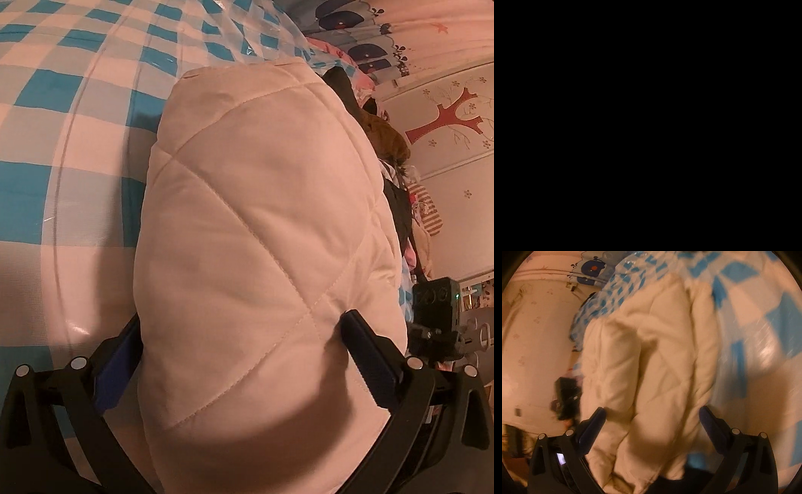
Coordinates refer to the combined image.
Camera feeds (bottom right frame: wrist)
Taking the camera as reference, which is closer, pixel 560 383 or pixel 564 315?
pixel 560 383

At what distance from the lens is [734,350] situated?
0.11 meters

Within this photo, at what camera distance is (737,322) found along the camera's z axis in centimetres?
10.9

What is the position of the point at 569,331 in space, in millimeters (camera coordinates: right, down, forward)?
(-991, -533, 1037)

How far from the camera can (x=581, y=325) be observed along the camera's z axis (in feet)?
2.67

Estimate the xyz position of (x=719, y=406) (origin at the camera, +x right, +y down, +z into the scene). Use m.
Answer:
(0.083, 0.037, 0.122)

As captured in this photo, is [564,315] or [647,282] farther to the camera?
[564,315]

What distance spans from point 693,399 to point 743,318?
0.13 meters

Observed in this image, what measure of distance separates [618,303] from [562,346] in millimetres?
889

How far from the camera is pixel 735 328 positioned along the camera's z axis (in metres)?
0.11

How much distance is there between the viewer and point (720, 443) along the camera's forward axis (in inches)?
2.61

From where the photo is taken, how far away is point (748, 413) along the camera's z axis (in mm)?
93

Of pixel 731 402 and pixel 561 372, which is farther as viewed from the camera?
pixel 561 372

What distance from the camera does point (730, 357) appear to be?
119 mm

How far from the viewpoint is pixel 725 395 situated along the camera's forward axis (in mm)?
119

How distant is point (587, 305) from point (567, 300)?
0.74 meters

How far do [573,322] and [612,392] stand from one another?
3.814ft
